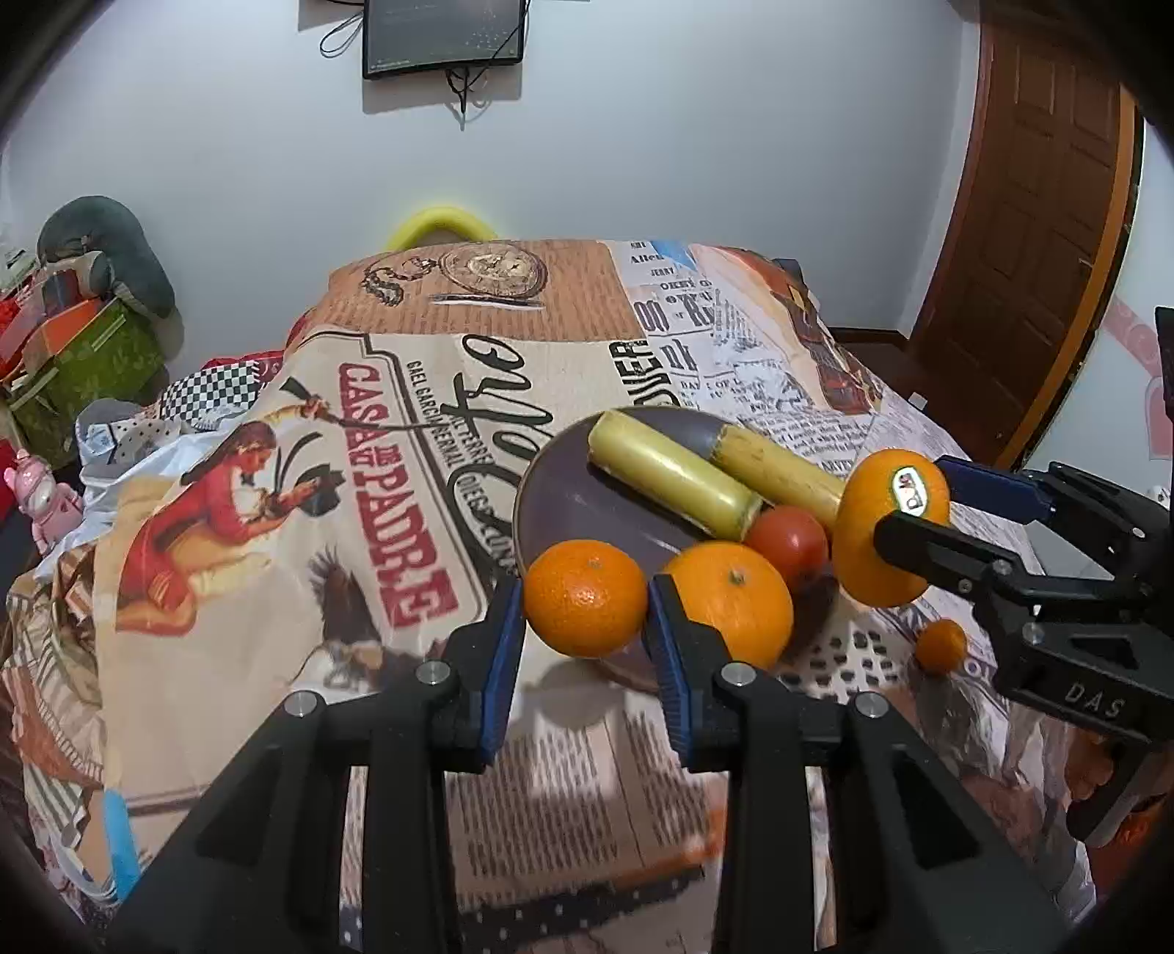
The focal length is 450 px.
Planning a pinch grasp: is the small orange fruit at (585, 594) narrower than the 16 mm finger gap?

No.

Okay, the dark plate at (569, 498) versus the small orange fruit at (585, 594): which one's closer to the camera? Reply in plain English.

Weighing the dark plate at (569, 498) against the small orange fruit at (585, 594) for camera distance, the nearer is the small orange fruit.

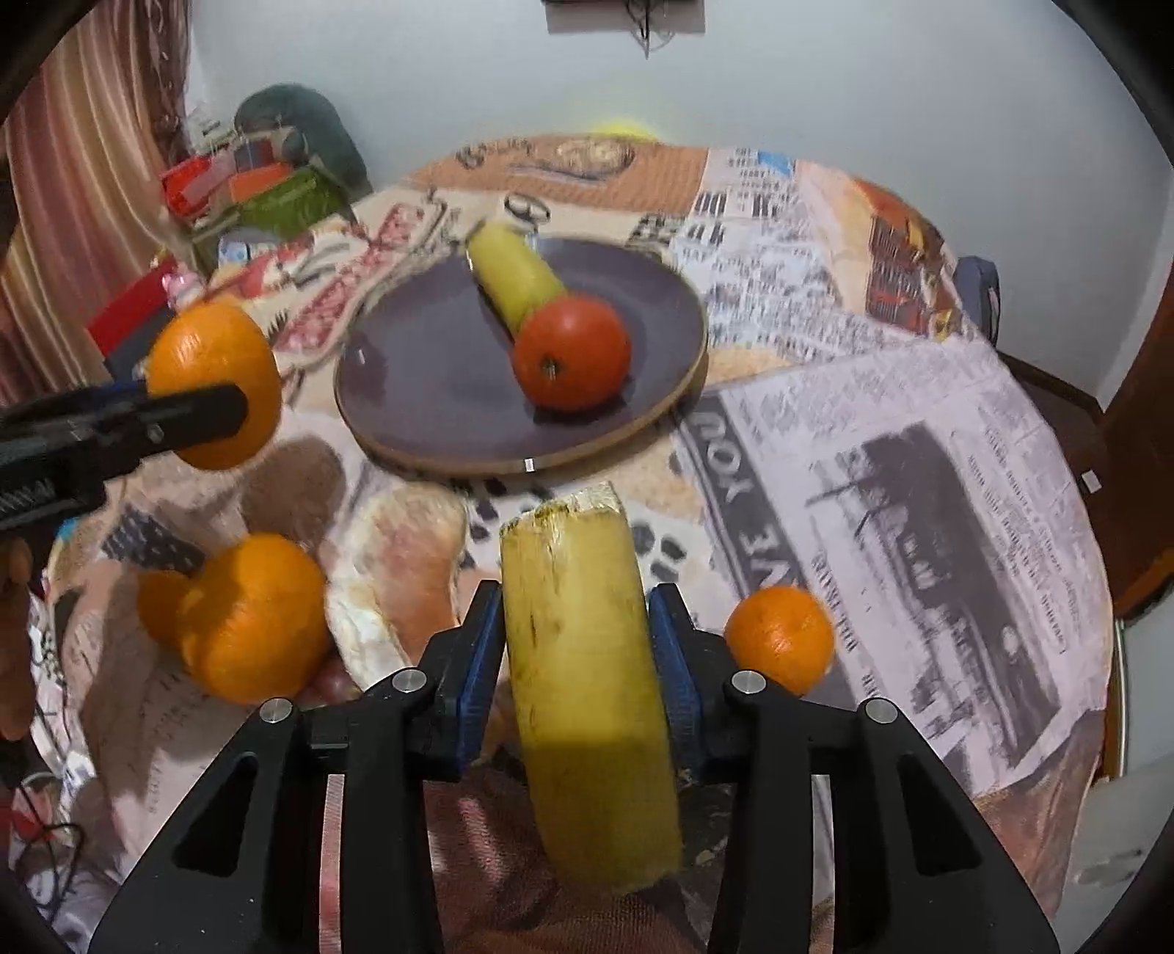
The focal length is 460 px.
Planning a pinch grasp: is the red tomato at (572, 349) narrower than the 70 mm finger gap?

Yes.

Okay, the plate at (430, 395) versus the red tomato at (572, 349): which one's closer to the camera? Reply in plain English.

Weighing the plate at (430, 395) against the red tomato at (572, 349) for camera distance, the nearer is the red tomato.

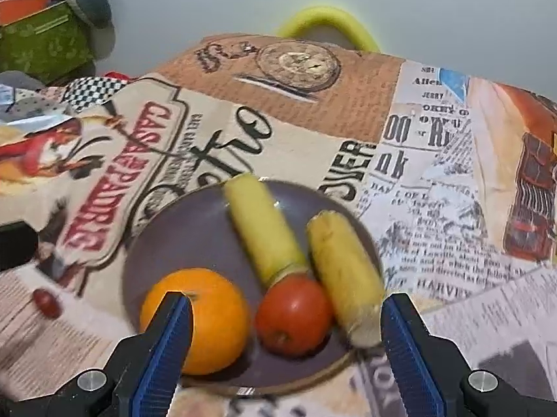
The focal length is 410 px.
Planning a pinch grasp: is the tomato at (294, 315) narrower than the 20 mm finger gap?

No.

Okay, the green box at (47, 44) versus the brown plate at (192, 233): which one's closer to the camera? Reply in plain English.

Weighing the green box at (47, 44) against the brown plate at (192, 233) for camera distance, the nearer is the brown plate.

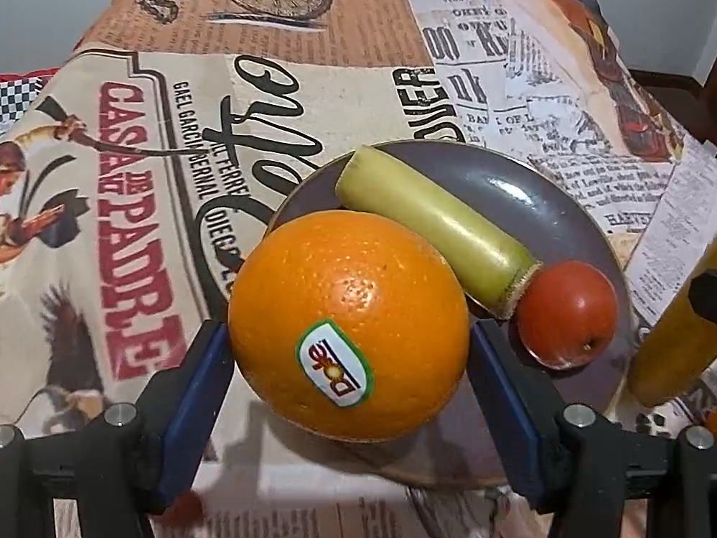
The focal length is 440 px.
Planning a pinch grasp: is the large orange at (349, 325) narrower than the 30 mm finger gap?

No.

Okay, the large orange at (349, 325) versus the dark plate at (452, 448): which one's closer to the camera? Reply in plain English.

Weighing the large orange at (349, 325) against the dark plate at (452, 448) for camera distance, the nearer is the large orange.

